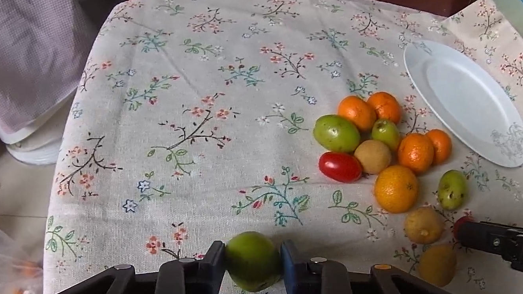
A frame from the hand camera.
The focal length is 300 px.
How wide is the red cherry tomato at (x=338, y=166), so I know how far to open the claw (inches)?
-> 0.8 in.
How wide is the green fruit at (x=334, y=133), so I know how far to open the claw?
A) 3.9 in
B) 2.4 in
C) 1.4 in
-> C
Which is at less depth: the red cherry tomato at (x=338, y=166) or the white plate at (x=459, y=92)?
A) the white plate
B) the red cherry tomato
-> B
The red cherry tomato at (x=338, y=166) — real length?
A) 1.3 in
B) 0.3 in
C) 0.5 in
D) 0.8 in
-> A
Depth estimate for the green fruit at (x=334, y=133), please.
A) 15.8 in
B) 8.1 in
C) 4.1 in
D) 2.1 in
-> B
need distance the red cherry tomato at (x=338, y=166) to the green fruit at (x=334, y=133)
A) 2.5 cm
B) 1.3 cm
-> A
